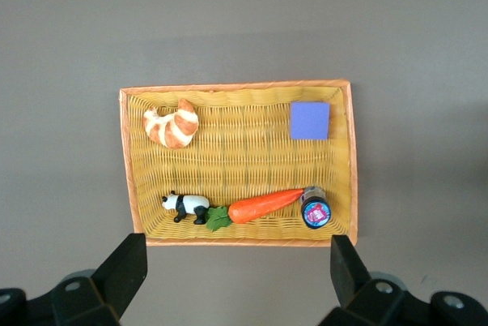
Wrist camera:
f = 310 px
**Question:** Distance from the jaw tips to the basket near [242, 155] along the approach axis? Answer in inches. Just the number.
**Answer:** 16.9

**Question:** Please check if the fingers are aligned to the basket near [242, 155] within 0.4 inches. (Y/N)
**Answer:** N

